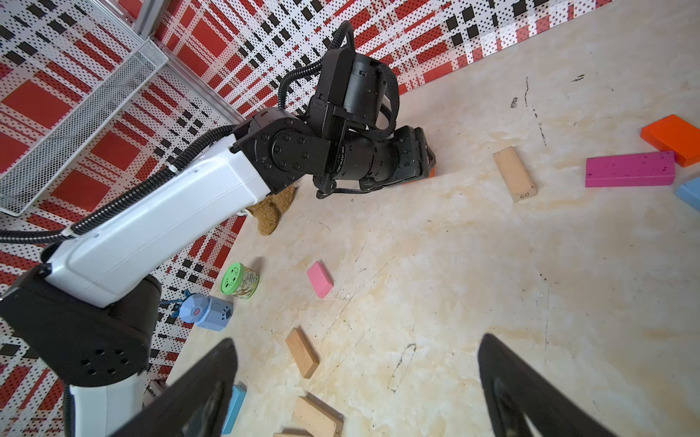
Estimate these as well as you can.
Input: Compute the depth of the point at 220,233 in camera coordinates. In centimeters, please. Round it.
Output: around 79 cm
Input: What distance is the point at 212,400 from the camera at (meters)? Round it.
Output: around 0.09 m
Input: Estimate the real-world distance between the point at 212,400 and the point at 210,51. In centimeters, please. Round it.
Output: around 83 cm
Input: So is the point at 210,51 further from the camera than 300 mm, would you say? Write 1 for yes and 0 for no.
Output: 1
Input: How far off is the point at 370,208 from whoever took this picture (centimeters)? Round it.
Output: around 46 cm
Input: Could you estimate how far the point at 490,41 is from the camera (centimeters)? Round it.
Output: around 50 cm
